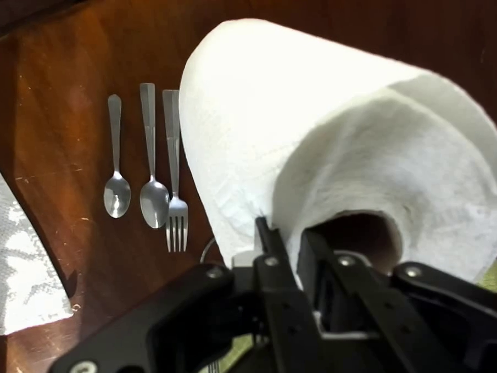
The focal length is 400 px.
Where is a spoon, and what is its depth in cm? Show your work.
Position in the image: (117, 190)
Endpoints: (117, 95), (117, 217)
Size in the image = 217 - 95 = 122 px
True size ~ 13.3 cm
Depth = focal length * true size / size in the image = 400 * 13.3 / 122 = 43.6 cm
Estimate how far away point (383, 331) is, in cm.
8.8
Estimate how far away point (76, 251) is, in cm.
49.2
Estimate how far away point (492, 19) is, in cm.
41.9
